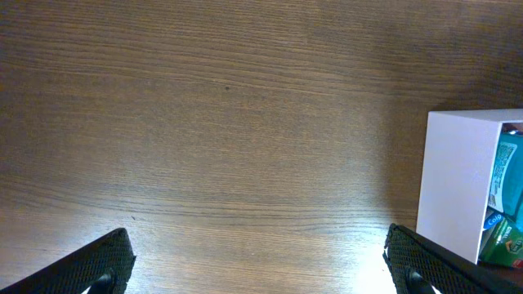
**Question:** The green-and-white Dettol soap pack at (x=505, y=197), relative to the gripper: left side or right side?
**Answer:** Right

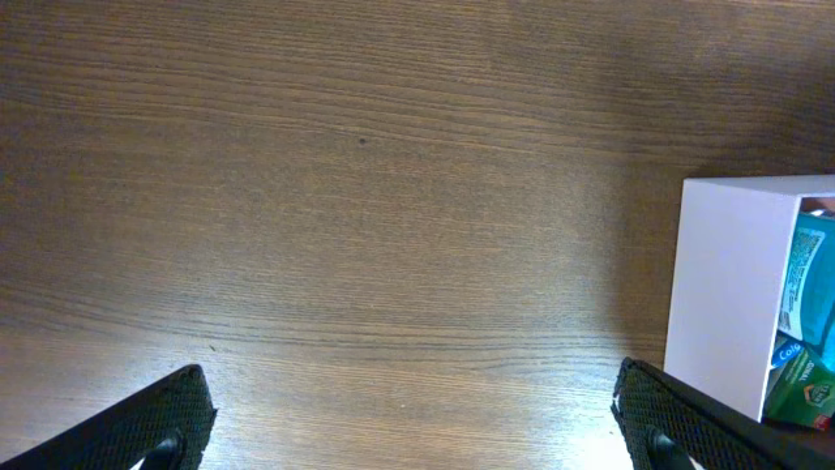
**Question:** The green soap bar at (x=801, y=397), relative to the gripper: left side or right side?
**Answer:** Right

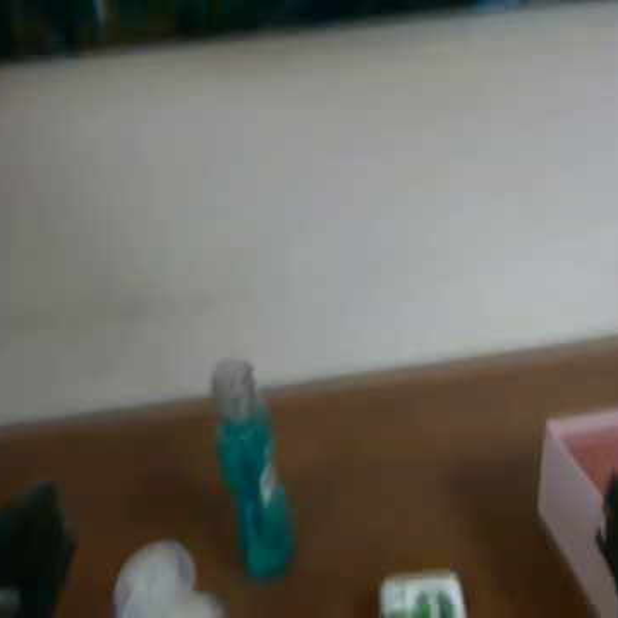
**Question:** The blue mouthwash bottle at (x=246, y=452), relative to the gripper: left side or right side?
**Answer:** Left

